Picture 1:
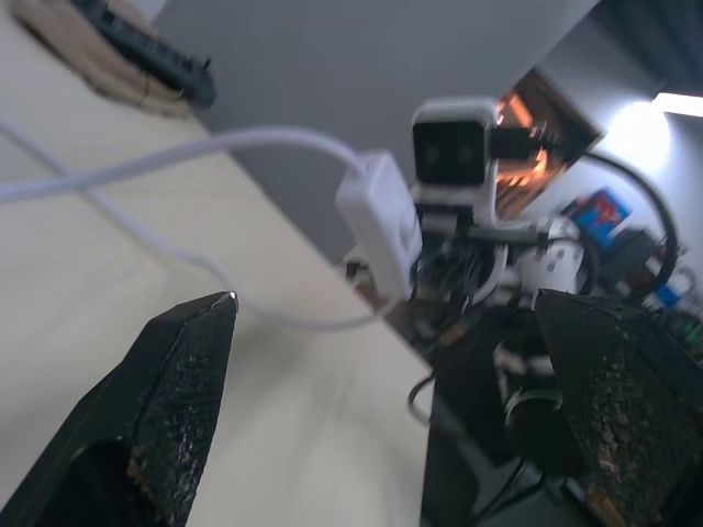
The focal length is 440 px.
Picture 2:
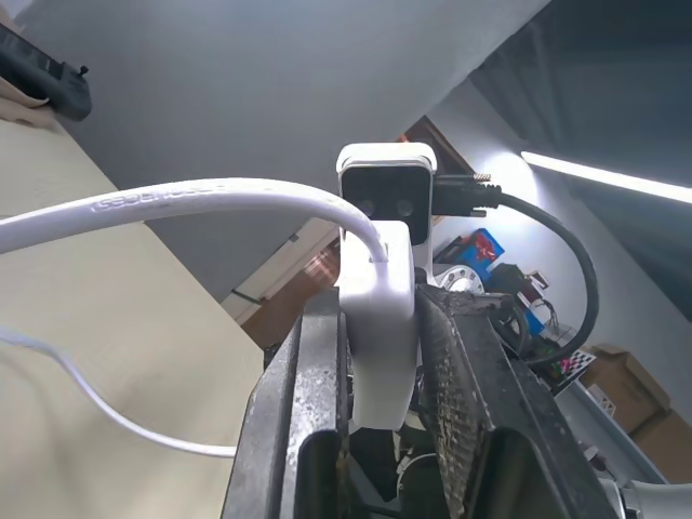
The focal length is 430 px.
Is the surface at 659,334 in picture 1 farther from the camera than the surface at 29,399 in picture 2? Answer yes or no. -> no
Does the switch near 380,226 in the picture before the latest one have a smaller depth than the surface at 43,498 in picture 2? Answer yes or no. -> yes
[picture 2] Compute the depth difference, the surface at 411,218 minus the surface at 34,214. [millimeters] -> around 129 mm
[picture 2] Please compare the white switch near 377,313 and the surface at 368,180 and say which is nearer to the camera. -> the white switch near 377,313
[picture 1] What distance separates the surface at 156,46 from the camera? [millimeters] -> around 539 mm
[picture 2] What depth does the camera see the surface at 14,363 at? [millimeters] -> around 269 mm
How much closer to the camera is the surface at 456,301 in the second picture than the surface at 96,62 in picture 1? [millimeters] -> 384 mm
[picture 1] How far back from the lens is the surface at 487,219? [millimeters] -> around 258 mm
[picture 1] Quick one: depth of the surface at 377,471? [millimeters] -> around 365 mm
